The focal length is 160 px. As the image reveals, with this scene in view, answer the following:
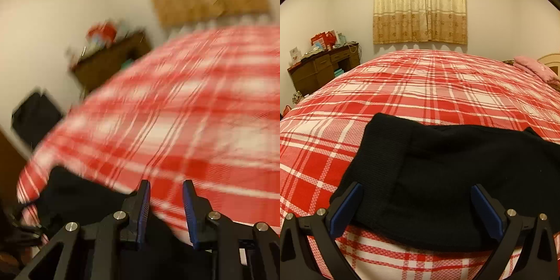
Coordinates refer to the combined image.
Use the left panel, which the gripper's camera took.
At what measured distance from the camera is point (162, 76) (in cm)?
50.6

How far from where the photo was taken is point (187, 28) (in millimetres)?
1720

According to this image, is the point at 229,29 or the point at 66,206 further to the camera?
the point at 229,29

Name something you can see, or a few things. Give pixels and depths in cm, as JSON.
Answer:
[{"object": "pants", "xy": [77, 193], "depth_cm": 26.4}]

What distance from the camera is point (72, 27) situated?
5.716 feet

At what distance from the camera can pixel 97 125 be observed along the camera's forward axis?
43.8 cm

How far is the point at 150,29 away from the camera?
79.57 inches

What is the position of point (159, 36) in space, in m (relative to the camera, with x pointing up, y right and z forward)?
(1.554, 0.235, 2.036)

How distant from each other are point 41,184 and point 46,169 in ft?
0.153

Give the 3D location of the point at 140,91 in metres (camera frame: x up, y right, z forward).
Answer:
(0.153, -0.001, 0.486)

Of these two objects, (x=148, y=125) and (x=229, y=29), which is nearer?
(x=148, y=125)

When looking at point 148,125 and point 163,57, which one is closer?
point 148,125

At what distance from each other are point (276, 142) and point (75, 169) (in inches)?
14.97

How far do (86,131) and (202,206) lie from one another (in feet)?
1.349

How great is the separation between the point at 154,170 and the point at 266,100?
23.6 cm

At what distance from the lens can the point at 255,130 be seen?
0.192 meters

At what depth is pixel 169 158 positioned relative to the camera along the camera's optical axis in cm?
23.6

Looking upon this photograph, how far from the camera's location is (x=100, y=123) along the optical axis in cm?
43.9
